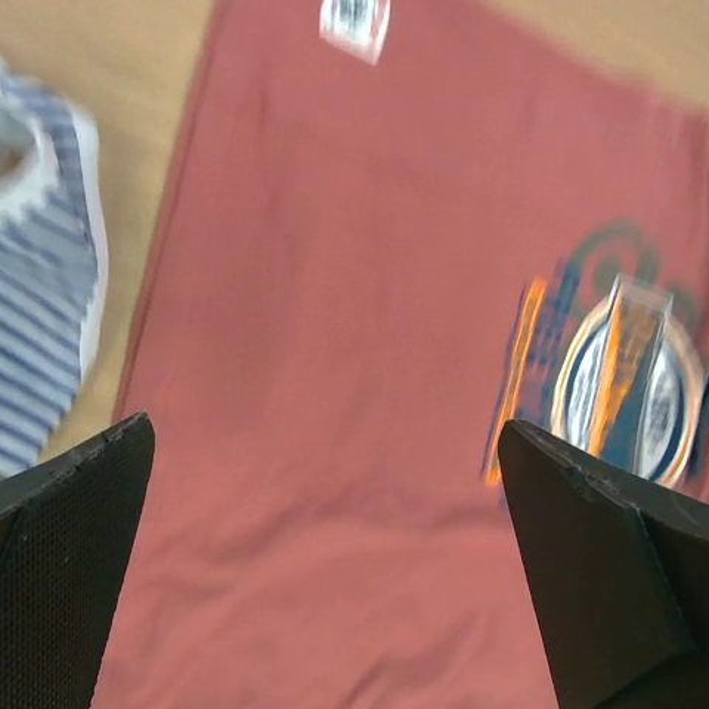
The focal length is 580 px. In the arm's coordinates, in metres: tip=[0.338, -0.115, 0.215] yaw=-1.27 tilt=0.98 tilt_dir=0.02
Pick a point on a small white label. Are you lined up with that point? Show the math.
Small white label: at (353, 25)
Where the gripper would land if lowered vertically: (203, 404)
Error right in the image ≈ 0.086 m
Error up in the image ≈ 0.234 m
Image right, in the arm's axes = (cos(yaw), sin(yaw)) = (cos(-1.27), sin(-1.27)) = (0.296, -0.955)
Image up, in the arm's axes = (-sin(yaw), cos(yaw)) = (0.955, 0.296)
Move = error right · image right + error up · image up = 0.086 · (0.296, -0.955) + 0.234 · (0.955, 0.296) = (0.249, -0.013) m
Target = tip + move = (0.338, -0.115) + (0.249, -0.013) = (0.587, -0.128) m
Distance to move = √(0.249² + (-0.013)²) = 0.249 m
Lined up (within 0.02 m)? 0.249 ≥ 0.02, so no
